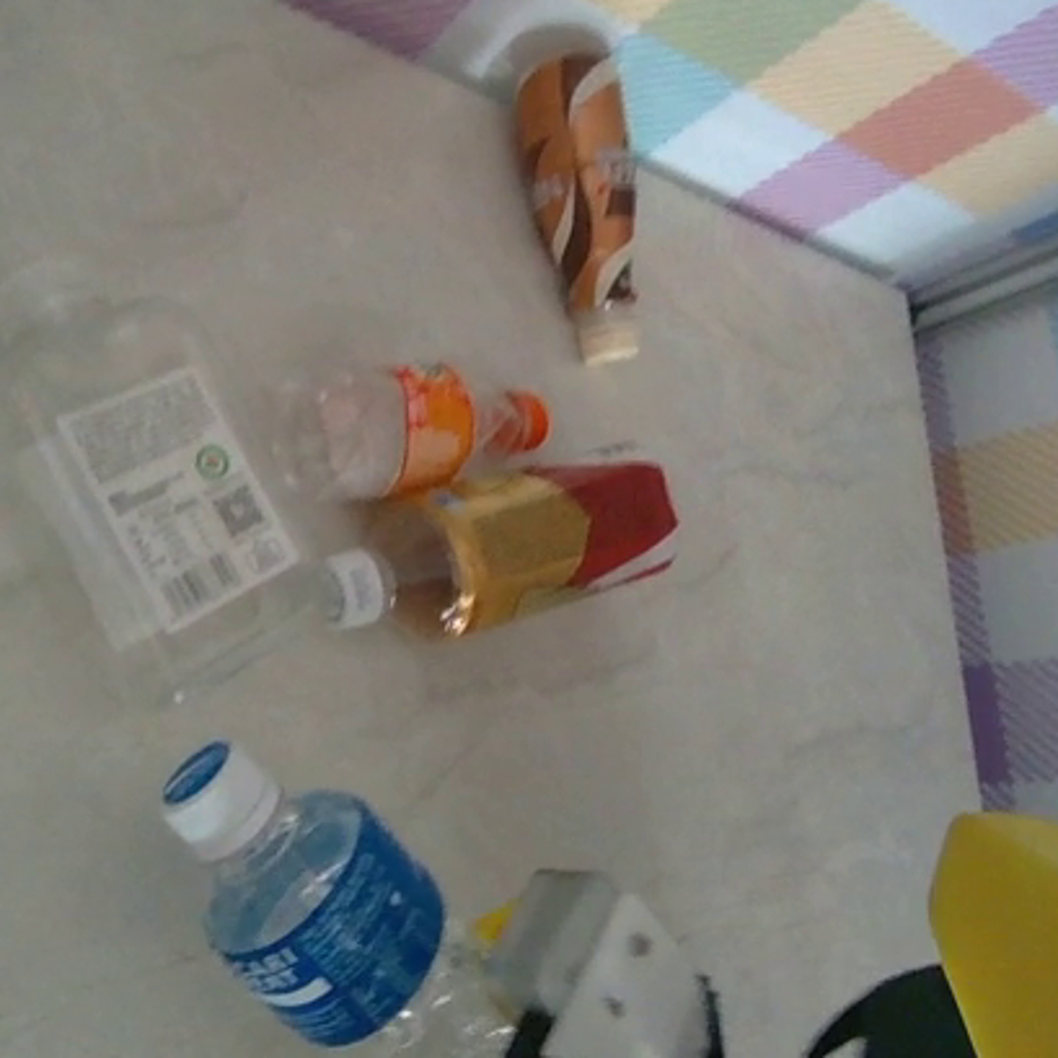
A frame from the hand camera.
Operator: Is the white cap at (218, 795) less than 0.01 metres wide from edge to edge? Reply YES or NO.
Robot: NO.
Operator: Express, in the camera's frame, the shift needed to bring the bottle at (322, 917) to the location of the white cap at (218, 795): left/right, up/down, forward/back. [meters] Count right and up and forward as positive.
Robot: (-0.032, 0.032, 0.011)
